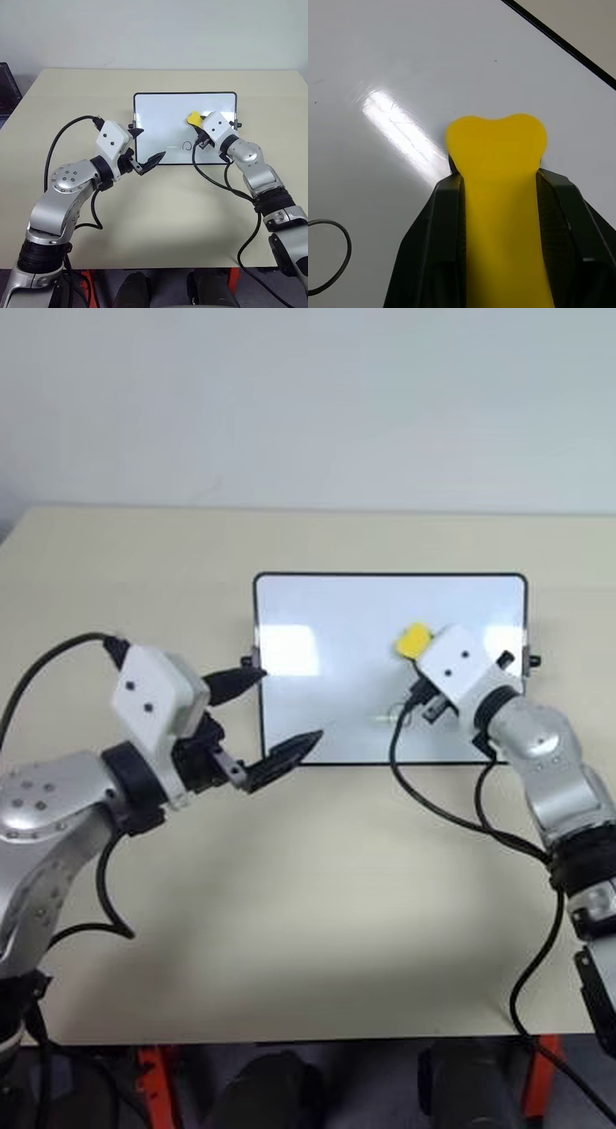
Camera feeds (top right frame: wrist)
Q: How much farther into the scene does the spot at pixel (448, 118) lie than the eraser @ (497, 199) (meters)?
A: 0.036
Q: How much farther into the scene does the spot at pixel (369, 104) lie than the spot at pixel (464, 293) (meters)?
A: 0.060
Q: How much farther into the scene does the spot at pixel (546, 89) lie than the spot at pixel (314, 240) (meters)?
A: 0.022
